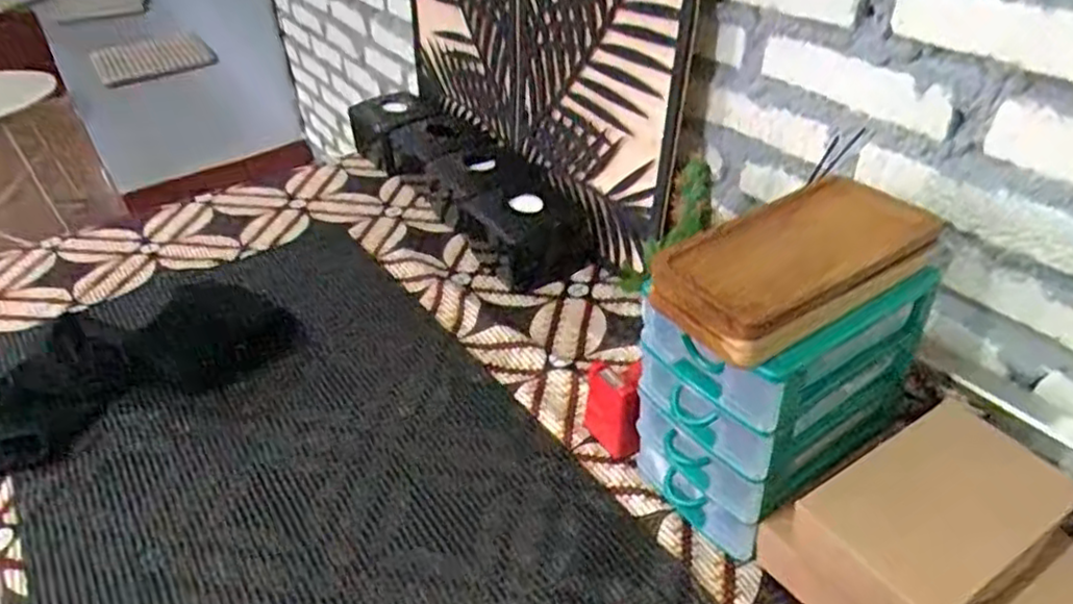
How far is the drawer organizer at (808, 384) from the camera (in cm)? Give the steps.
Endpoints: (750, 210), (750, 558)
Physical size ≈ 27.6 cm
Apparent size = 558 - 210 = 348 px
Focal length ≈ 730 px
Distance from the camera = focal length * physical size / apparent size = 730 * 27.6 / 348 = 57.9 cm
